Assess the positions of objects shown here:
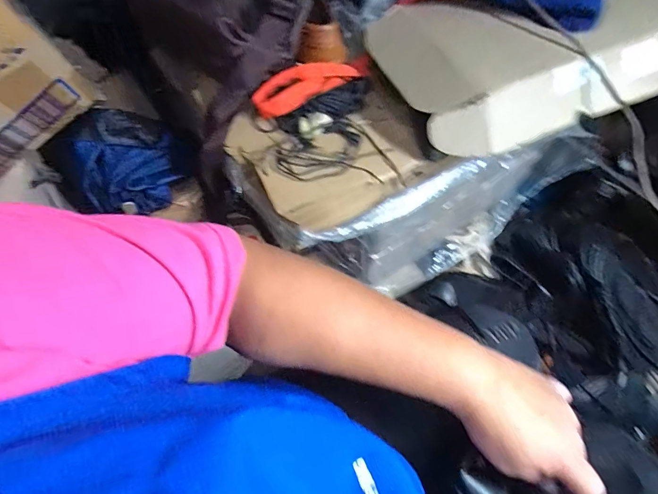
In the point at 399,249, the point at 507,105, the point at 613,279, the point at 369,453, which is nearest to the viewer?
the point at 369,453

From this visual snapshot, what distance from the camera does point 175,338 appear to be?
0.727ft

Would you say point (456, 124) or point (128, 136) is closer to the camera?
point (456, 124)

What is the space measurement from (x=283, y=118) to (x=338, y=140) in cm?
7.5

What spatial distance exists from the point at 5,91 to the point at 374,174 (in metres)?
0.375

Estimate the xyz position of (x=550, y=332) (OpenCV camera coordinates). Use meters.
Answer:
(0.428, 0.165, 0.727)

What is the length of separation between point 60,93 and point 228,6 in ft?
0.892

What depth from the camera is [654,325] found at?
2.222ft

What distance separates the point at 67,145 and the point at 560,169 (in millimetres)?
724

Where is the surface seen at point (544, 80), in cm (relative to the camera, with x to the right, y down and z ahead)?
(24.5, -18.9, 42.9)

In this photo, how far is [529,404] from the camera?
0.270m

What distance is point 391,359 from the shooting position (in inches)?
10.69

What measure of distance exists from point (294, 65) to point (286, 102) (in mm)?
65

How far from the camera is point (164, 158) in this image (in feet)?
1.725

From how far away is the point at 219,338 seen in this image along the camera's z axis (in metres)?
0.259

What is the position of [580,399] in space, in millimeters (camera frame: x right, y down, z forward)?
(474, 288, 710)

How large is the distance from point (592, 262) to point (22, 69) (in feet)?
2.777

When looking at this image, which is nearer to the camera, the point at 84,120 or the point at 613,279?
the point at 84,120

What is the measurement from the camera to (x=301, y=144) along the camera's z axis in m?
0.471

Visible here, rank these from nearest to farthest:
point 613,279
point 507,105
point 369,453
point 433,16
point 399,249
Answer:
point 369,453, point 507,105, point 433,16, point 399,249, point 613,279

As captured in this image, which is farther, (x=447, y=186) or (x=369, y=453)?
(x=447, y=186)

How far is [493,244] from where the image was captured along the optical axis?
78.7 cm

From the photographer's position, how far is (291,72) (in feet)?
1.598
